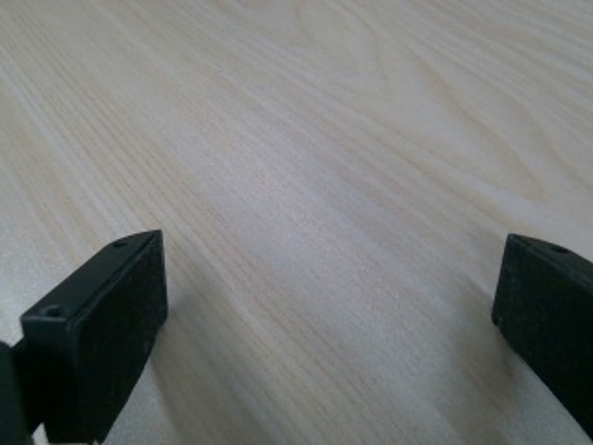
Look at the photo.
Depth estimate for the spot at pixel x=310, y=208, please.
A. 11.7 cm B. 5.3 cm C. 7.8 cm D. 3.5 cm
A
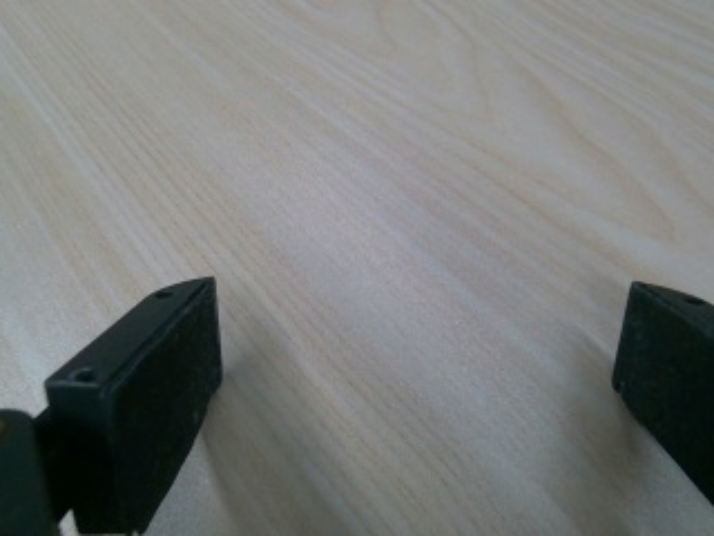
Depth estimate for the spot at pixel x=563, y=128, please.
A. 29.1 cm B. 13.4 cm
B
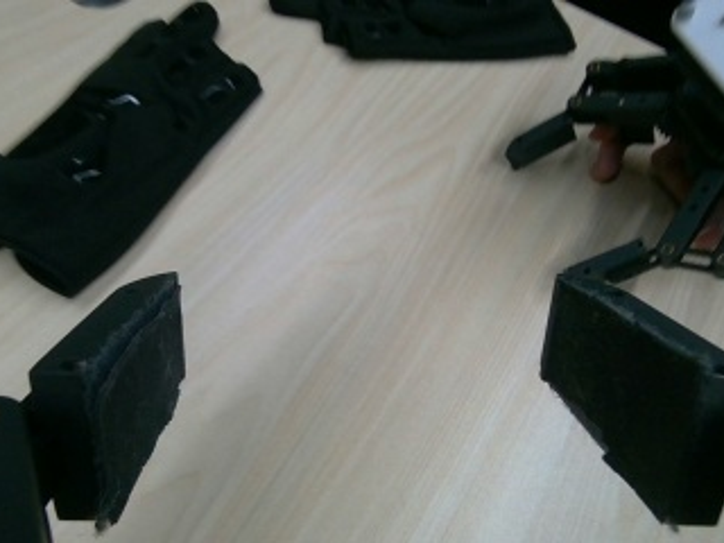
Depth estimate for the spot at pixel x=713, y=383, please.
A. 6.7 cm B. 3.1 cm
A
